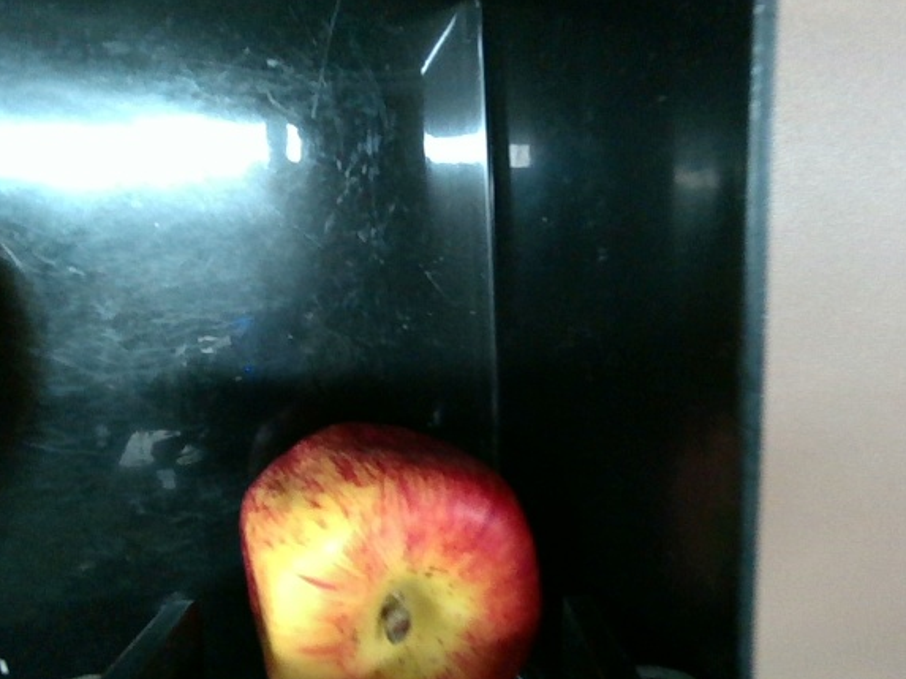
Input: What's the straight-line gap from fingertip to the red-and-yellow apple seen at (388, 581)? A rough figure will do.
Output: ~4 cm
